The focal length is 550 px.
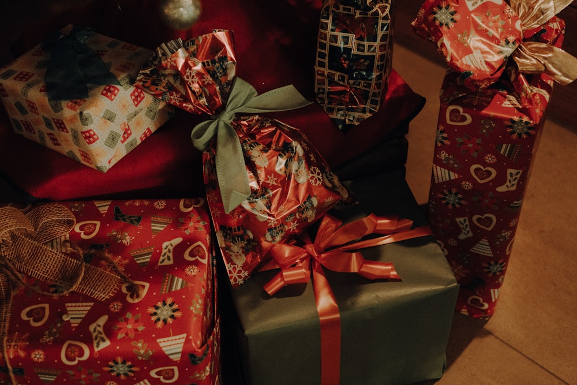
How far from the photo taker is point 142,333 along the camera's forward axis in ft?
2.75

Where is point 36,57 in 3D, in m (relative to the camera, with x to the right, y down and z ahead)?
(-0.47, -0.25, 1.03)

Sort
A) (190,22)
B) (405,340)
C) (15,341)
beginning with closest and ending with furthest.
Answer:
(15,341) → (405,340) → (190,22)

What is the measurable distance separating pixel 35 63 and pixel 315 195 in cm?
57

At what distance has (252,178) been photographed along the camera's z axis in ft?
3.14

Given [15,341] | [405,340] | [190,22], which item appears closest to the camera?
[15,341]

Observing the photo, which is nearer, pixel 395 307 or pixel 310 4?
pixel 395 307

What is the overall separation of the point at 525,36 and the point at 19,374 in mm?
980

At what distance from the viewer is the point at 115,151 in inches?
39.9

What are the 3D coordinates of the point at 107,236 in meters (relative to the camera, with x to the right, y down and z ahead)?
(-0.32, 0.08, 0.96)

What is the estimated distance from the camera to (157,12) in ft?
3.91

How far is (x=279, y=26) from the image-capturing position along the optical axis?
119 cm

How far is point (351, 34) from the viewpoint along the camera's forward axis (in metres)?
0.96

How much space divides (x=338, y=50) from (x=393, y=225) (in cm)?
34

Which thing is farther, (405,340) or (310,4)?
(310,4)

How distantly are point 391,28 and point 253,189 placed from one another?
1.24 ft

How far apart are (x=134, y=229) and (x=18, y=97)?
310 millimetres

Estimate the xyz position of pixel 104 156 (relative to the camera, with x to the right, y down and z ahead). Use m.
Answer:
(-0.34, -0.07, 1.00)

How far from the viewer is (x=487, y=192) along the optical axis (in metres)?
0.98

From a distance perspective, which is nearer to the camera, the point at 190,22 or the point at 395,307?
the point at 395,307

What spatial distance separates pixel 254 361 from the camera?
0.94m

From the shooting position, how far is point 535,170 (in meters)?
1.46

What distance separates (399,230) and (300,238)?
19 cm
